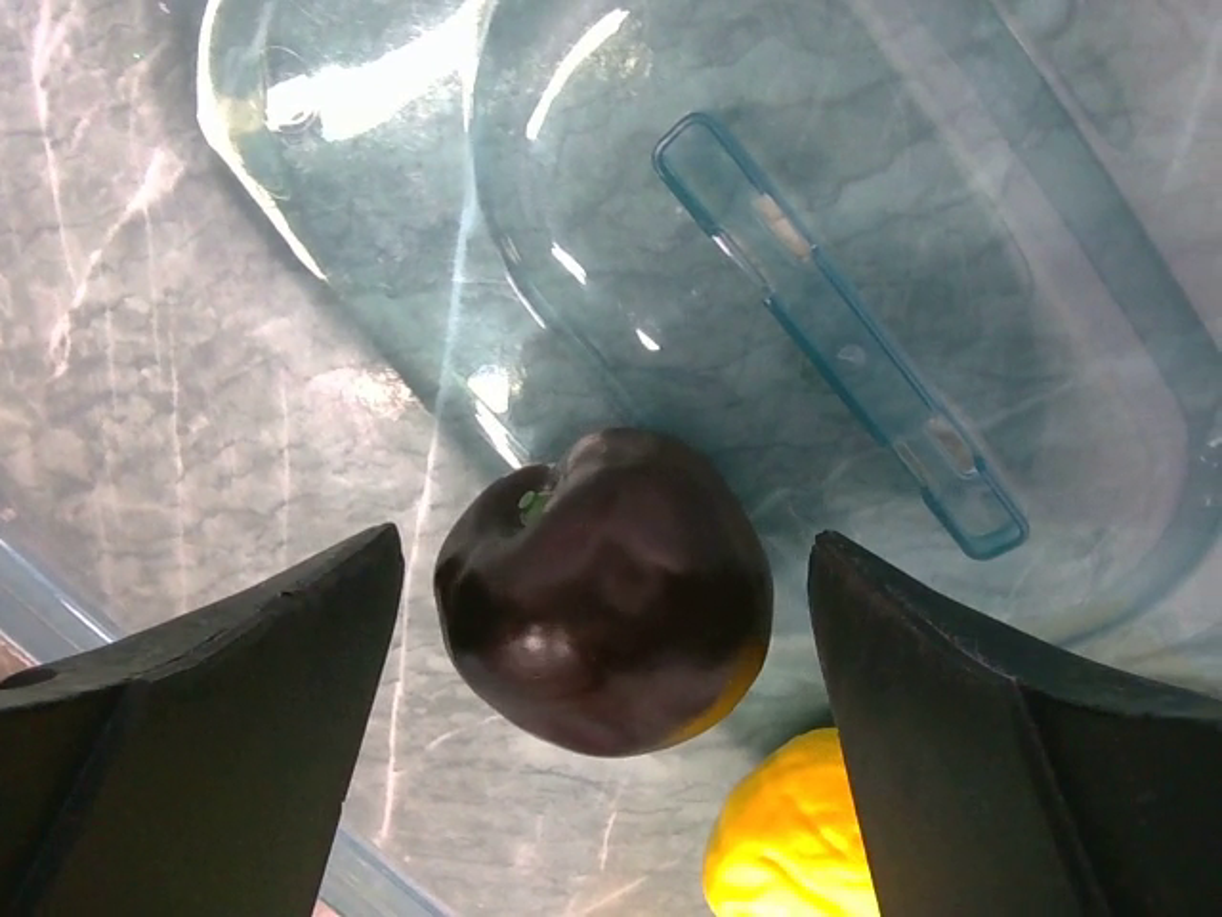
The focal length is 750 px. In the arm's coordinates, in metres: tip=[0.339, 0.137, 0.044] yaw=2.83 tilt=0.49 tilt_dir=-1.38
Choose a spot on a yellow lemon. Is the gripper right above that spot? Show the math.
Yellow lemon: at (787, 851)
Spot straight below the gripper: (598, 547)
Gap right in the picture ≈ 0.044 m
Gap up in the picture ≈ -0.069 m
Picture right, in the arm's axes = (cos(yaw), sin(yaw)) = (cos(2.83), sin(2.83)) = (-0.952, 0.307)
Picture up, in the arm's axes = (-sin(yaw), cos(yaw)) = (-0.307, -0.952)
Move = gap right · picture right + gap up · picture up = 0.044 · (-0.952, 0.307) + (-0.069) · (-0.307, -0.952) = (-0.021, 0.079) m
Goal = tip + move = (0.339, 0.137) + (-0.021, 0.079) = (0.318, 0.216) m
Length of the move = √((-0.021)² + 0.079²) = 0.082 m
Lined up (within 0.02 m)? 0.082 ≥ 0.02, so no
